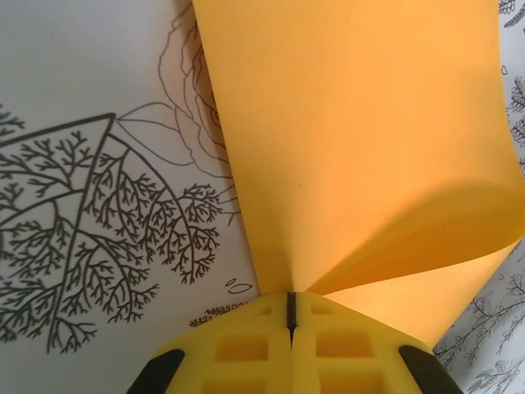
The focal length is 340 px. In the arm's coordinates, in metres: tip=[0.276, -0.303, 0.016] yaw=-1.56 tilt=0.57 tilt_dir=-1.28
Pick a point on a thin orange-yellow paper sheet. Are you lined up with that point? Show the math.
Thin orange-yellow paper sheet: pixel (356, 81)
Going straight down, the gripper lands at: (287, 305)
Gap right in the image: about 0.020 m
Gap up in the image: about 0.059 m
Image right, in the arm's axes = (cos(yaw), sin(yaw)) = (cos(-1.56), sin(-1.56)) = (0.011, -1.000)
Image up, in the arm's axes = (-sin(yaw), cos(yaw)) = (1.000, 0.011)
Move = gap right * image right + gap up * image up = 0.020 * (0.011, -1.000) + 0.059 * (1.000, 0.011) = (0.059, -0.019) m
Goal = tip + move = (0.276, -0.303) + (0.059, -0.019) = (0.335, -0.322) m
Length of the move = sqrt(0.059^2 + (-0.019)^2) = 0.062 m
Lined up (within 0.02 m)? 0.062 >= 0.02, so no
